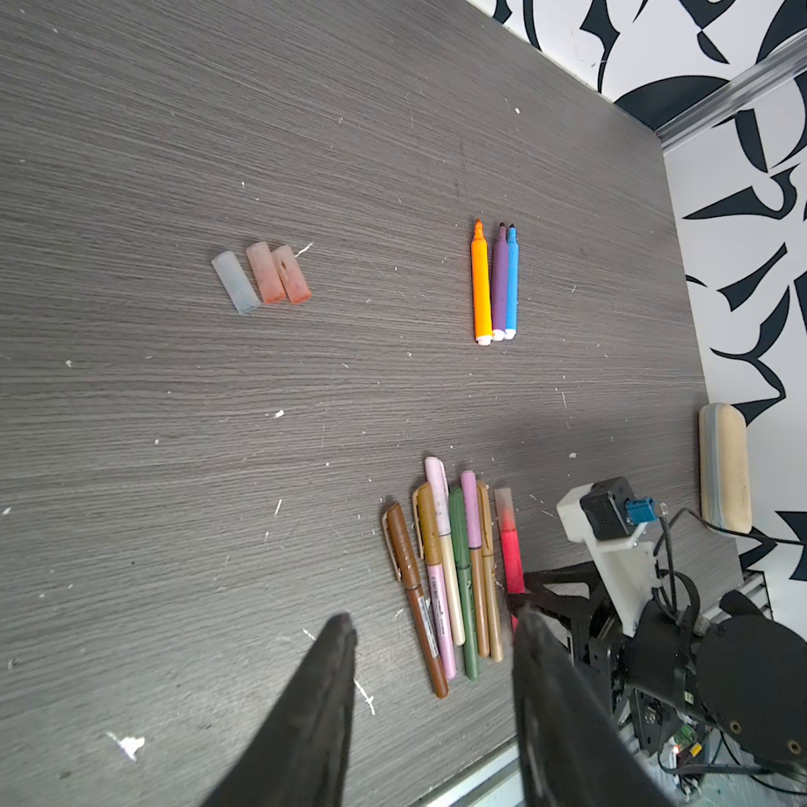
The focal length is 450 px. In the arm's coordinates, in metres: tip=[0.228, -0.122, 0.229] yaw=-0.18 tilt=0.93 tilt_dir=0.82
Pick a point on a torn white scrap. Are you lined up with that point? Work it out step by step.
Torn white scrap: at (130, 744)
Spot straight below the gripper: (206, 568)
Gap right in the picture: about -0.026 m
Gap up in the picture: about -0.078 m
Picture right, in the arm's axes = (cos(yaw), sin(yaw)) = (cos(-0.18), sin(-0.18)) = (0.984, -0.179)
Picture up, in the arm's axes = (-sin(yaw), cos(yaw)) = (0.179, 0.984)
Move = gap right * picture right + gap up * picture up = -0.026 * (0.984, -0.179) + (-0.078) * (0.179, 0.984) = (-0.040, -0.072) m
Goal = tip + move = (0.228, -0.122) + (-0.040, -0.072) = (0.188, -0.194) m
Distance to move = sqrt((-0.040)^2 + (-0.072)^2) = 0.082 m
Lined up (within 0.02 m)? 0.082 >= 0.02, so no
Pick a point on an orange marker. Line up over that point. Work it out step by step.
Orange marker: at (479, 242)
Spot straight below the gripper: (206, 568)
Gap right in the picture: about 0.211 m
Gap up in the picture: about 0.271 m
Picture right, in the arm's axes = (cos(yaw), sin(yaw)) = (cos(-0.18), sin(-0.18)) = (0.984, -0.179)
Picture up, in the arm's axes = (-sin(yaw), cos(yaw)) = (0.179, 0.984)
Move = gap right * picture right + gap up * picture up = 0.211 * (0.984, -0.179) + 0.271 * (0.179, 0.984) = (0.256, 0.229) m
Goal = tip + move = (0.228, -0.122) + (0.256, 0.229) = (0.484, 0.107) m
Distance to move = sqrt(0.256^2 + 0.229^2) = 0.343 m
Lined up before moving (within 0.02 m)? 0.343 >= 0.02, so no
